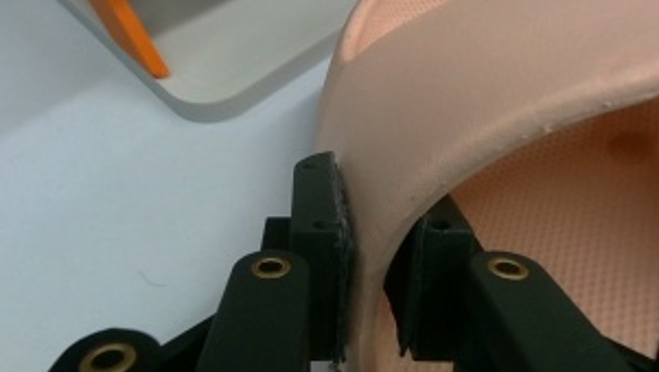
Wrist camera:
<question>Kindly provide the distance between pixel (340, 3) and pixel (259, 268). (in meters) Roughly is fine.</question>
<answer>0.19 meters.</answer>
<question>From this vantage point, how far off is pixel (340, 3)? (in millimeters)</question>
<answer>235 millimeters.</answer>
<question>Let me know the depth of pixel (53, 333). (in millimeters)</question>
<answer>152 millimeters.</answer>
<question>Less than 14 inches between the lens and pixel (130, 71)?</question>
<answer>Yep.</answer>
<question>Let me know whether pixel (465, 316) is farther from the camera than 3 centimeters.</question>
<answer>Yep.</answer>
